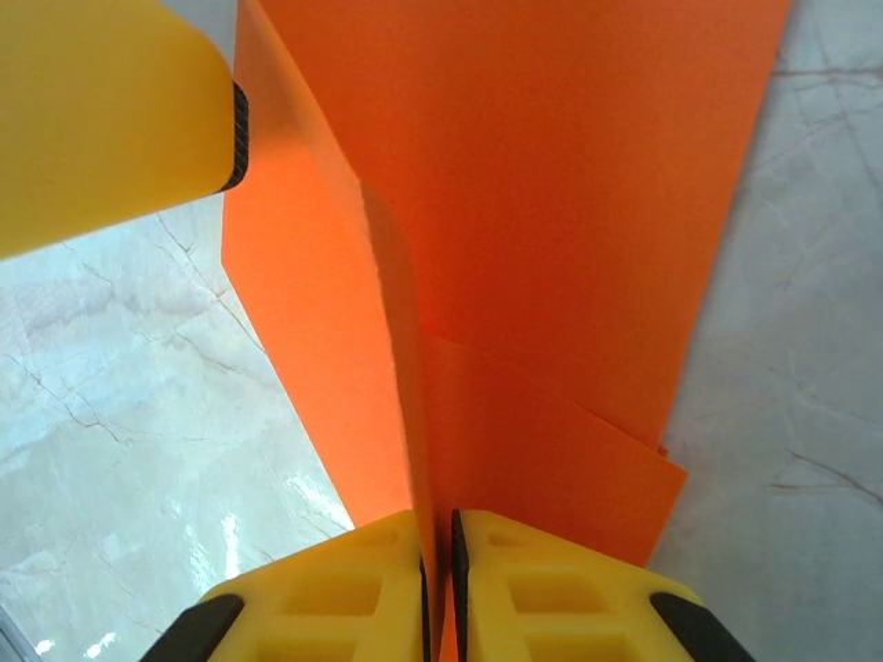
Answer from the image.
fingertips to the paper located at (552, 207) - 57 mm
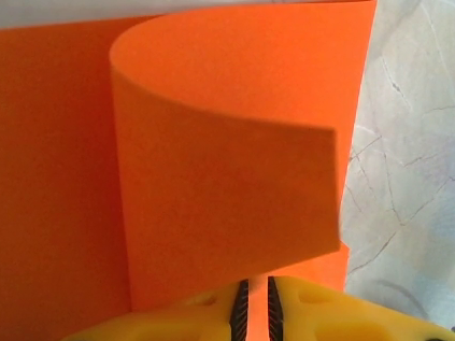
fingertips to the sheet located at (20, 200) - 57 mm
